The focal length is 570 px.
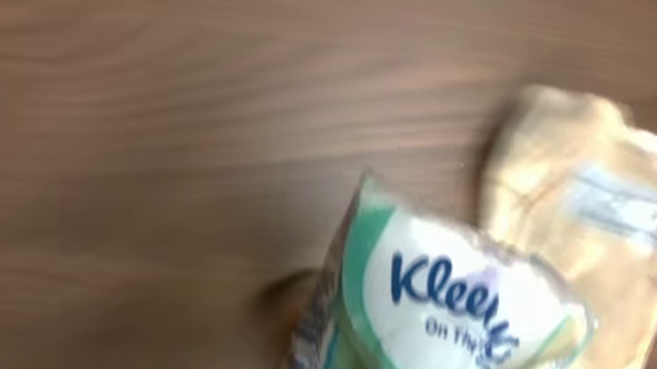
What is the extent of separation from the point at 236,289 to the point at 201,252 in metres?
0.028

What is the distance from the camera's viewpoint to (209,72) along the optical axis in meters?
0.321

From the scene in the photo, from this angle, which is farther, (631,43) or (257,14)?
(631,43)

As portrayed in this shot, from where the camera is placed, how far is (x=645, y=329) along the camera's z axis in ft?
0.934

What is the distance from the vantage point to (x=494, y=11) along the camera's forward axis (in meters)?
0.340

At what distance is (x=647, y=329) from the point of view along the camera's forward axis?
0.284 m

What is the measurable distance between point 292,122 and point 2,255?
162 millimetres

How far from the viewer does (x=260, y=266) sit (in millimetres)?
322

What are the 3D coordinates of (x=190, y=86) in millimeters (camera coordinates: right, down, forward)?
(-72, -51, 320)

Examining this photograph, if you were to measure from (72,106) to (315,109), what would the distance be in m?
0.124

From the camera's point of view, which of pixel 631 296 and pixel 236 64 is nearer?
pixel 631 296

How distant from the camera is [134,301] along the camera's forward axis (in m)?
0.314

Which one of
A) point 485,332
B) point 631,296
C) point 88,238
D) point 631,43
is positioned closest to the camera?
point 485,332

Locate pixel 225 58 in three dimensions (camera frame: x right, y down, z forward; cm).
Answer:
(-5.4, -6.7, 32.2)

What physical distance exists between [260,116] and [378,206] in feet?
0.802

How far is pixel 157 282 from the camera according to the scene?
12.42 inches

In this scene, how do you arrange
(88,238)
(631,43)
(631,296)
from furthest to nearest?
(631,43), (88,238), (631,296)

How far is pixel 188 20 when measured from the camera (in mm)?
321

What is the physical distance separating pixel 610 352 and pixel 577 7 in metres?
0.210

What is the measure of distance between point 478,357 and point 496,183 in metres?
0.242

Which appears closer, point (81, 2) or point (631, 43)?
point (81, 2)

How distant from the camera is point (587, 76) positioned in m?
0.347

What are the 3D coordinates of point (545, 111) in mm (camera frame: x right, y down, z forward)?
(120, -40, 306)
